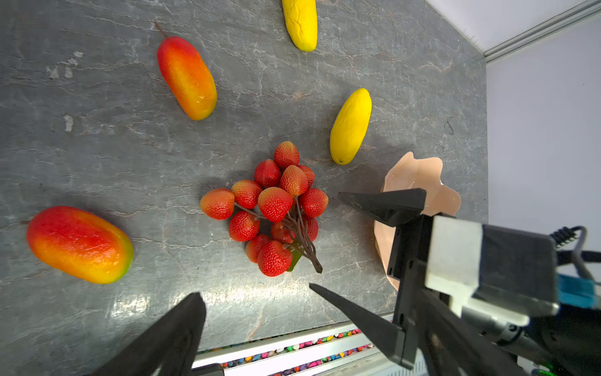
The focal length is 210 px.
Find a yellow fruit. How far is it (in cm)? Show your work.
Position in the image: (349, 129)
Opposite edges: (335, 162), (366, 89)
Apparent size = √((366 − 335)² + (162 − 89)²) = 79 px
Actual size ≈ 12.6 cm
Depth = focal length × actual size ÷ apparent size = 210 × 12.6 ÷ 79 = 33.5 cm
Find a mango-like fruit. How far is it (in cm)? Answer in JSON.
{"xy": [74, 240], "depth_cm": 18.1}
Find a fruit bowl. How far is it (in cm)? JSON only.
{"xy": [414, 173], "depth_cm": 42.1}
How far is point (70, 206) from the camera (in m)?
0.210
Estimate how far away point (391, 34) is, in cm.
46.9
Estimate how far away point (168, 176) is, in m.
0.252
